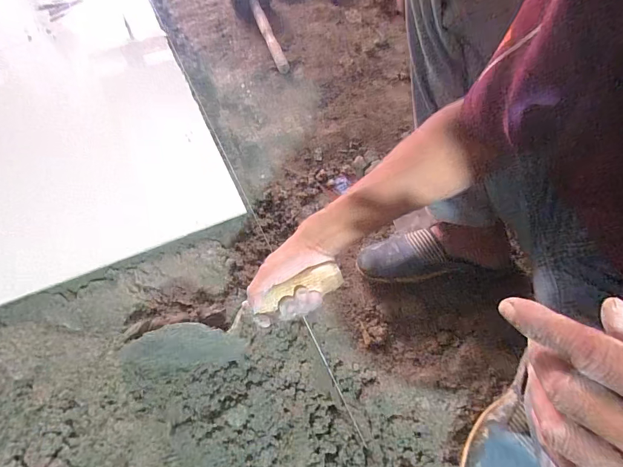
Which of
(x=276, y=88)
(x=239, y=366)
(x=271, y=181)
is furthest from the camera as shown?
(x=276, y=88)

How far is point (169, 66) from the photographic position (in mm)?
816

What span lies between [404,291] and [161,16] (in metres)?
0.912

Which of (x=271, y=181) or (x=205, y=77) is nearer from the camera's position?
(x=271, y=181)

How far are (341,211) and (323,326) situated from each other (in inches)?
8.33

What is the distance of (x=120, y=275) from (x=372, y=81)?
65.6 centimetres

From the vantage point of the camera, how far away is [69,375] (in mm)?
513

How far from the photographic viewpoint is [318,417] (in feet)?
1.565

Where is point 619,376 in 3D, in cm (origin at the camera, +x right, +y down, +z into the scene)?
(13.0, 6.1, 16.0)

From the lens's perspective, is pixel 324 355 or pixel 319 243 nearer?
pixel 319 243

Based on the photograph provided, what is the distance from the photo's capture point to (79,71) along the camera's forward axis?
85.5 centimetres

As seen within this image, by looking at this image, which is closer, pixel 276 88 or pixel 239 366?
pixel 239 366

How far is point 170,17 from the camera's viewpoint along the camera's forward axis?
3.188 ft

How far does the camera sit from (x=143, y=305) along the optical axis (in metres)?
0.560

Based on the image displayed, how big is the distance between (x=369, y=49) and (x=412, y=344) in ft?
2.317

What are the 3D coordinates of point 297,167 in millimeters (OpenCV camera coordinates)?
(-28, -129, 742)

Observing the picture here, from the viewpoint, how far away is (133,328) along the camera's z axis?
51.6cm

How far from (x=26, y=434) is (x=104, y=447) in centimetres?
10.8

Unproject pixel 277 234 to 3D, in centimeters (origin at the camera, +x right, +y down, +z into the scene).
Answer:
(-5.8, 0.2, 64.9)

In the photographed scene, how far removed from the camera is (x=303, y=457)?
18.02 inches

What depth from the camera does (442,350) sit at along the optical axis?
0.566m

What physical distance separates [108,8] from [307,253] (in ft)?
2.837

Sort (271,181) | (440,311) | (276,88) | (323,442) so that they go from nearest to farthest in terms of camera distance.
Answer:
1. (323,442)
2. (440,311)
3. (271,181)
4. (276,88)
